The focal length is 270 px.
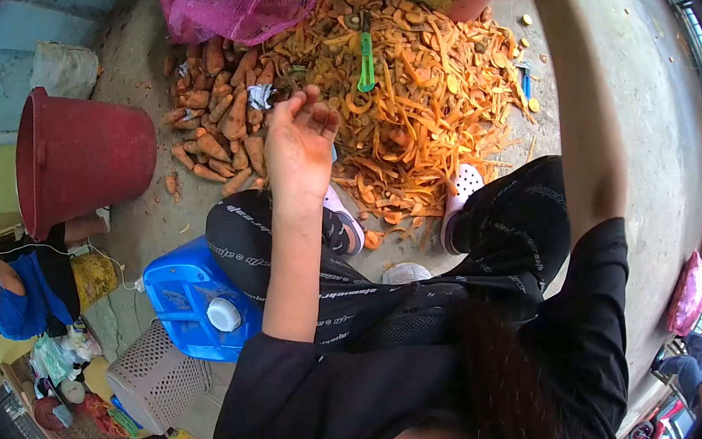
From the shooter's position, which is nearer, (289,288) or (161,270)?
(289,288)

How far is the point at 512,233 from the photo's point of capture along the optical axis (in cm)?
33.2

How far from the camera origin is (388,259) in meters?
0.745

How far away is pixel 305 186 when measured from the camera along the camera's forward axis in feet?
0.800

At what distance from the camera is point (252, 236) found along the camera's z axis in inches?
12.00

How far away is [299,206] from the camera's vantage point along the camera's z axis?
0.246 meters

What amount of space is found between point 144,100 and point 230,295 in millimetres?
891

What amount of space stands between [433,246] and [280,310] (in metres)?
0.541

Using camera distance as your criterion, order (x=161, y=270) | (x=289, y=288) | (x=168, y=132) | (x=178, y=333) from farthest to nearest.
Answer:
(x=168, y=132) → (x=178, y=333) → (x=161, y=270) → (x=289, y=288)

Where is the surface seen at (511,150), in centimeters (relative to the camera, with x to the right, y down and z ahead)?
(45.7, -19.3, 63.1)

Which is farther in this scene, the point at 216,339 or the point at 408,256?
the point at 408,256

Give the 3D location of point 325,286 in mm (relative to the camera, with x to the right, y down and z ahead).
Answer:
(-36, 95, 368)

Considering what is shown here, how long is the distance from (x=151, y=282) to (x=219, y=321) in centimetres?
20.3

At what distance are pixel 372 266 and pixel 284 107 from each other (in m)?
0.579

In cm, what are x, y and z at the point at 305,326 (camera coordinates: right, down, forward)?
(-5.8, 14.0, 32.1)

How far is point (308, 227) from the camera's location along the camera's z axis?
0.263 metres

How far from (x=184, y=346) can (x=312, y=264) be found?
0.493 meters

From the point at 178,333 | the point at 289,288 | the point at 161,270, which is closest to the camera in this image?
the point at 289,288

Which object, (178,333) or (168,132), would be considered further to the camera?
(168,132)

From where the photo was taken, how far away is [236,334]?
1.581 ft

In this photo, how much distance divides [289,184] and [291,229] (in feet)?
0.149

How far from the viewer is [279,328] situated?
11.76 inches

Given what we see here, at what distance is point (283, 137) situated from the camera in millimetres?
230
